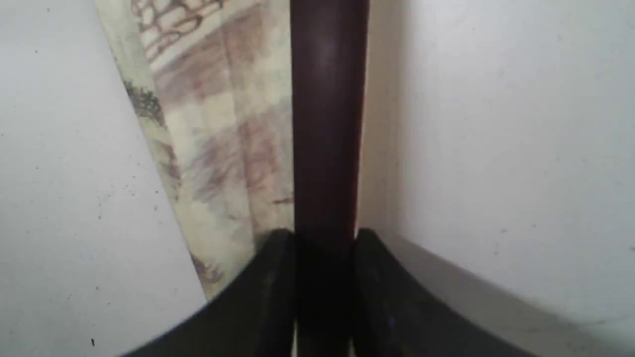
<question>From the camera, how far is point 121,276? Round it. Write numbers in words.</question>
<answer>eight inches</answer>
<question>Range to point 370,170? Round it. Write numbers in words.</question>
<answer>four inches</answer>
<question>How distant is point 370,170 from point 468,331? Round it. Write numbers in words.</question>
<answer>two inches</answer>
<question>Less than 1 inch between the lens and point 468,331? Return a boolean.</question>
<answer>false</answer>
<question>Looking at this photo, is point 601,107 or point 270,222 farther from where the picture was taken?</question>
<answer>point 270,222</answer>
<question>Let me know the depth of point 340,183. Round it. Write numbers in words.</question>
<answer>four inches</answer>
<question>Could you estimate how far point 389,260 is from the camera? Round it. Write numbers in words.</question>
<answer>four inches</answer>
